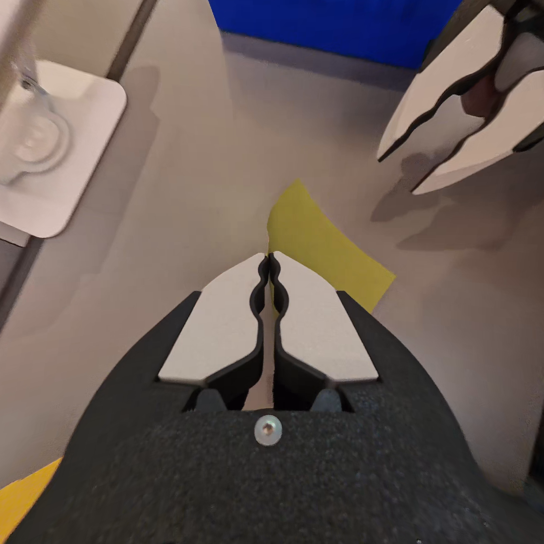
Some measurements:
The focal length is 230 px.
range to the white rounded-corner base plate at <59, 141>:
29.6 centimeters.
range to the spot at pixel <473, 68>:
14.5 centimeters.
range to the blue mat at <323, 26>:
26.1 centimeters.
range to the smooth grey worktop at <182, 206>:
28.0 centimeters.
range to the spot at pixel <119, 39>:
31.8 centimeters.
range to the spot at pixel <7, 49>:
17.7 centimeters.
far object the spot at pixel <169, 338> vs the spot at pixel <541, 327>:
The spot at pixel <541, 327>.
